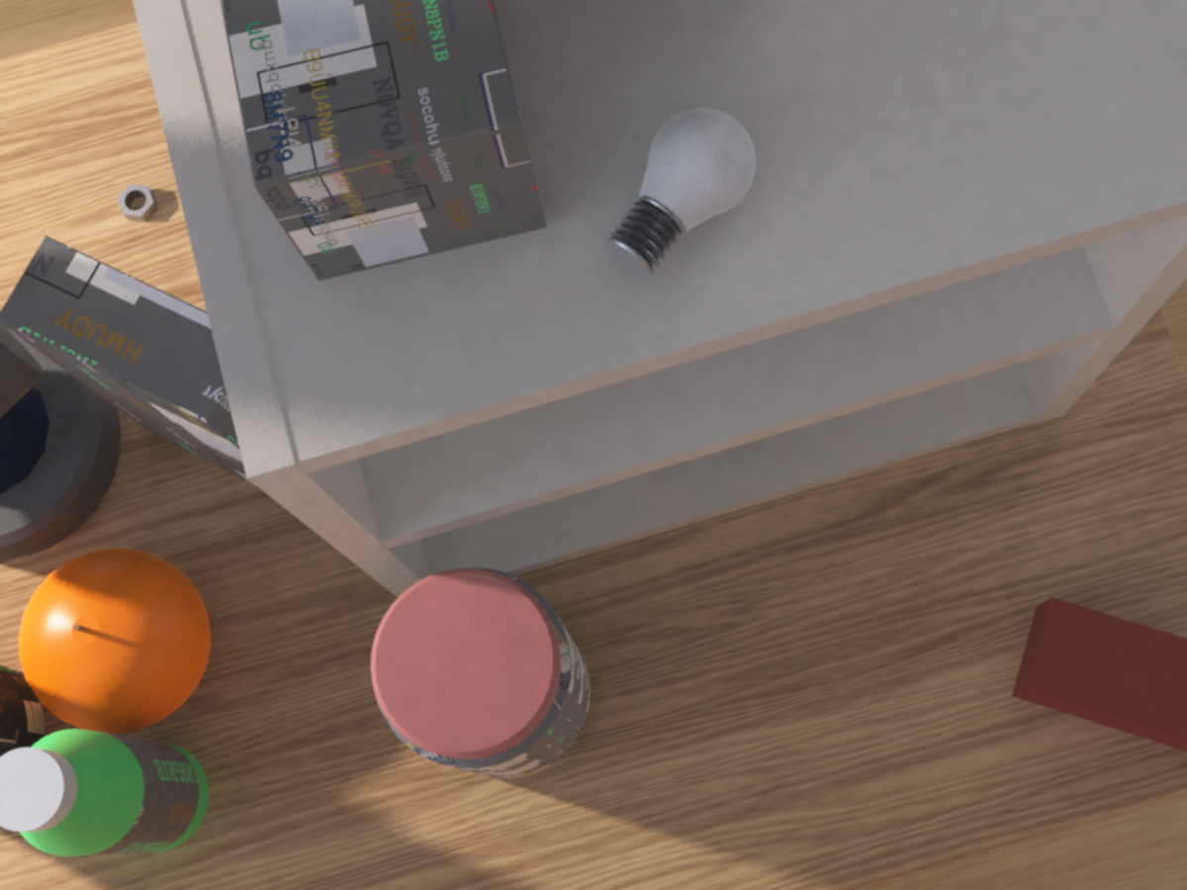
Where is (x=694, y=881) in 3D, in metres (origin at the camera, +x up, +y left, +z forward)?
(-0.192, -0.045, 0.703)

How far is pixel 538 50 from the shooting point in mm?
494

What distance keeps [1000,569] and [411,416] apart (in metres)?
0.358

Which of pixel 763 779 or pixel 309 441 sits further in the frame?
pixel 763 779

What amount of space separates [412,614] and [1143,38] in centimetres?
31.7

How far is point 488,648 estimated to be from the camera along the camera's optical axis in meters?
0.586

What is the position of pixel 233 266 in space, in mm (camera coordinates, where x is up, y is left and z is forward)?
(54, 109, 482)

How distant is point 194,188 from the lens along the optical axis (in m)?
0.489

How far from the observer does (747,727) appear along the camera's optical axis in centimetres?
71.7

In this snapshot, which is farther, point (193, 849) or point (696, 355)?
point (193, 849)

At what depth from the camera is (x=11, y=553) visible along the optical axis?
2.431 ft

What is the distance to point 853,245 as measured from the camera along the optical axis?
473mm

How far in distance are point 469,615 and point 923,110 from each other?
0.244 metres

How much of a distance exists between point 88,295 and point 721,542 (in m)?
0.304

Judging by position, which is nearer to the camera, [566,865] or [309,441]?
[309,441]

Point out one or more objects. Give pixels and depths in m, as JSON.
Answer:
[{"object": "bulb", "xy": [684, 185], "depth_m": 0.452}, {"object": "box", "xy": [129, 348], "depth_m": 0.585}]

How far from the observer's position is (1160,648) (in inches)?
26.85

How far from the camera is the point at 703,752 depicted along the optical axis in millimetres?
716
